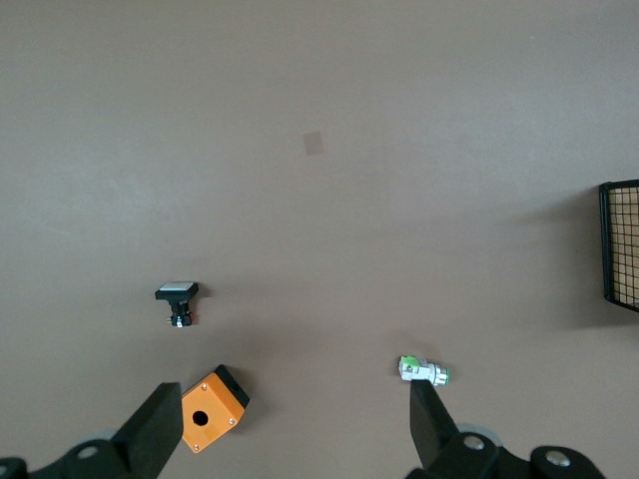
Q: Straight-line distance, gripper fingertips to the orange box at x=212, y=408?
A: 39.9 cm
Q: How far must the end effector move forward until its tips are level with the green-capped white switch at x=423, y=371?
A: 33.8 cm
Q: Lateral offset, tool tip to the green-capped white switch at x=423, y=371?
A: 14.4 cm right
